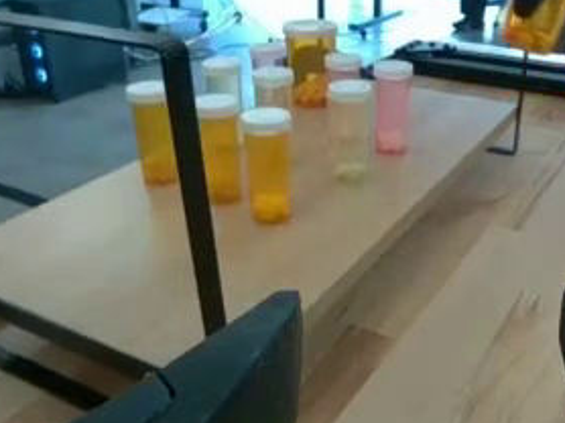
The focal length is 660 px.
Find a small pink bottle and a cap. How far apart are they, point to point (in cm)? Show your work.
Small pink bottle: at (393, 72), depth ≈ 44.4 cm
Cap: at (263, 118), depth ≈ 36.8 cm
Gap in the image plane ≈ 8.6 cm
Depth gap = 44.4 − 36.8 = 7.6 cm
Straight-line distance = √(gap in the image plane² + depth gap²) = √(8.6² + 7.6²) = 11.5 cm
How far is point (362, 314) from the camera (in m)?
0.377
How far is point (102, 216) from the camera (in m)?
0.383
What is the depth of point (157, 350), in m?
0.276
